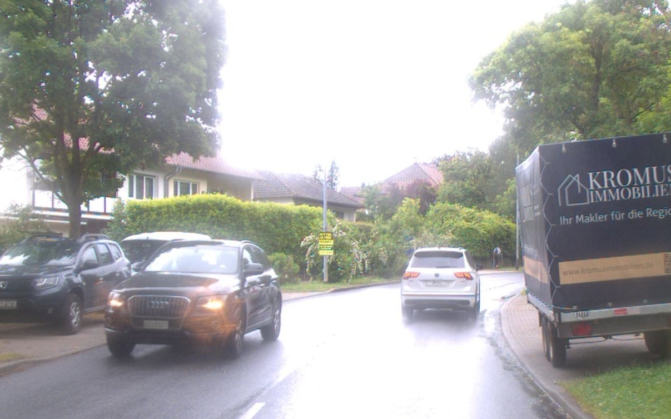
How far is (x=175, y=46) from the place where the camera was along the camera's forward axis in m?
21.1

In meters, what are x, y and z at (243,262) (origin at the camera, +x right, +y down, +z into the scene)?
(-1.56, 0.86, 15.33)

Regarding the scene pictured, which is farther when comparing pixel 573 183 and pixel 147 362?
pixel 147 362

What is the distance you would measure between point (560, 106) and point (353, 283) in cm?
1214

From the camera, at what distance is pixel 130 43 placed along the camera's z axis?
20383mm

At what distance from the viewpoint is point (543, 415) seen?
28.3 ft

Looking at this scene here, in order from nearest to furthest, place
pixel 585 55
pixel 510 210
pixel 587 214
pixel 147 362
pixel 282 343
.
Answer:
pixel 587 214 < pixel 147 362 < pixel 282 343 < pixel 585 55 < pixel 510 210

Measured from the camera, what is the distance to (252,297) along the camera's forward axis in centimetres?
1365

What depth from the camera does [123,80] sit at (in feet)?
70.0

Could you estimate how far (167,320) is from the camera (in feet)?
42.0

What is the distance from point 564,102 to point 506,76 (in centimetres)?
230

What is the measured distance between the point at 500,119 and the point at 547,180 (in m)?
20.2

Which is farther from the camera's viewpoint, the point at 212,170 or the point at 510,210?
the point at 510,210

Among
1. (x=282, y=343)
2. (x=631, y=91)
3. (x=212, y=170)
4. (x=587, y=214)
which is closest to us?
(x=587, y=214)

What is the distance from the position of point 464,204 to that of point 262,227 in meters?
41.7

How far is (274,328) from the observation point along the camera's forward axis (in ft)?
52.6

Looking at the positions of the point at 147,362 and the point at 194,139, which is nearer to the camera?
the point at 147,362

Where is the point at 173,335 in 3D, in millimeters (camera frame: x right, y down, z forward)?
(-2292, 1702, 12848)

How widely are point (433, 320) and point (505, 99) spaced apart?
13.1 metres

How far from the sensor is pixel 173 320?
41.8ft

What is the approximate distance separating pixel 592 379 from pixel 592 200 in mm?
2075

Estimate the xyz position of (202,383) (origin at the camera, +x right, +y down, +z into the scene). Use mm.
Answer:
(-1541, 1921, 10447)

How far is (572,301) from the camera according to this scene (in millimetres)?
10720
